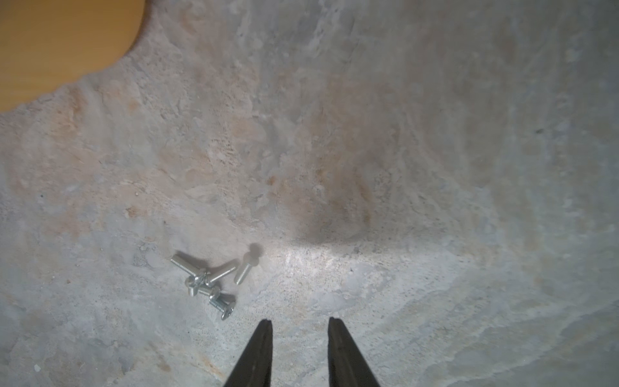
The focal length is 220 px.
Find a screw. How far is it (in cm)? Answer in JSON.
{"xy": [250, 261], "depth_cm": 13.7}
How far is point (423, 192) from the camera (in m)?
0.111
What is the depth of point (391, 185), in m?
0.112
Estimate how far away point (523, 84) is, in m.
0.092
